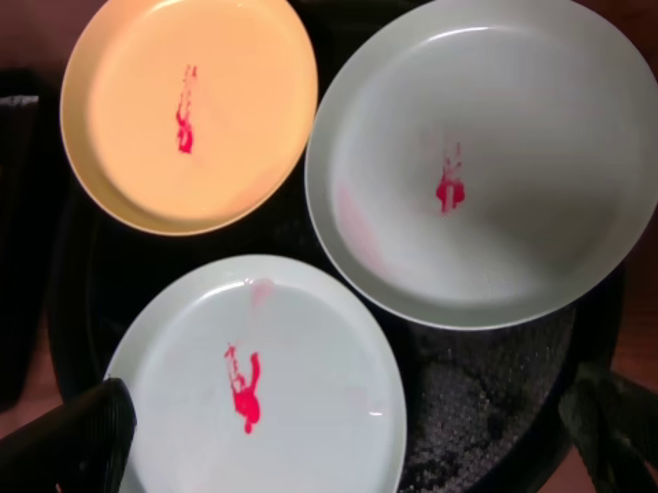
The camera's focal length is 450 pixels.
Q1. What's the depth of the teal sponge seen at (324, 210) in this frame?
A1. Not visible.

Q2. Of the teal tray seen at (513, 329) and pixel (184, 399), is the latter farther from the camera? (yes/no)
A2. Teal tray not visible.

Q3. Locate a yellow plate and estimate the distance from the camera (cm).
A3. (139, 137), 32 cm

